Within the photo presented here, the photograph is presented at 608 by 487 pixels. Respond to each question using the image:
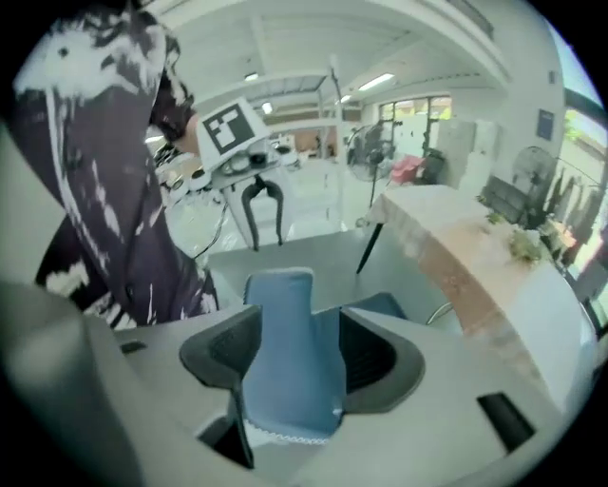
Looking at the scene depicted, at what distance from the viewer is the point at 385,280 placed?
1106 millimetres

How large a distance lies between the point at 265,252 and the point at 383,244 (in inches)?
50.36

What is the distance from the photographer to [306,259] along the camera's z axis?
54.92 inches

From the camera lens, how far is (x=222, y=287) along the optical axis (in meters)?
1.232

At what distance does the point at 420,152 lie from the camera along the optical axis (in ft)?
9.227

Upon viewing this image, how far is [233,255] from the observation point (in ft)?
5.091

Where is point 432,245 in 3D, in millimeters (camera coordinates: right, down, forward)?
(444, 22, 394)

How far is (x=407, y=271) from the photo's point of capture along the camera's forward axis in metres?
1.124

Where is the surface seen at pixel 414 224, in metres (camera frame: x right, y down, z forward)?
(0.428, -0.057, 0.472)

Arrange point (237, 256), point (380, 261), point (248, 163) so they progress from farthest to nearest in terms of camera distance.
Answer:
point (237, 256), point (380, 261), point (248, 163)

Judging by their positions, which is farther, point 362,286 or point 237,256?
point 237,256

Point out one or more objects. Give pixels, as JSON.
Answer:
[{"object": "backrest", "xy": [285, 361]}]

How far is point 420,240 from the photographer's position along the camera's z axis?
0.451 metres

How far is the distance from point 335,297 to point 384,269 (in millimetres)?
526

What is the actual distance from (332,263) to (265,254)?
28.49 inches

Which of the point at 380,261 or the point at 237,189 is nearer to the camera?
the point at 237,189

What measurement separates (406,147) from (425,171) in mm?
1437

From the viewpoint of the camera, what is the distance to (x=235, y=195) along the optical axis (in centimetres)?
17.6
